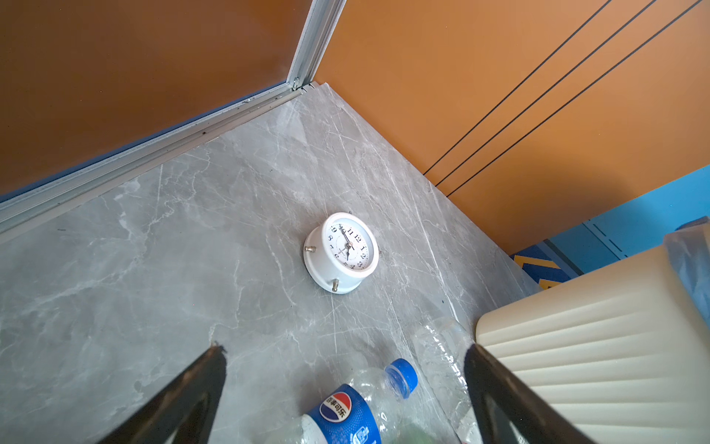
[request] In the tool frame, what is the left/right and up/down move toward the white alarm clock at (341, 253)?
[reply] 0.3 centimetres left, 7.9 centimetres down
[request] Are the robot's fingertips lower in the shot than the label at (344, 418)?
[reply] no
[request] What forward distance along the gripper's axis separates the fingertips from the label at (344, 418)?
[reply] roughly 4.7 centimetres
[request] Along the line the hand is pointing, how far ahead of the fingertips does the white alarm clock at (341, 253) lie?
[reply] roughly 18.3 centimetres
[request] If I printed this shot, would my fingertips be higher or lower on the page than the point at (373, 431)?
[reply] higher
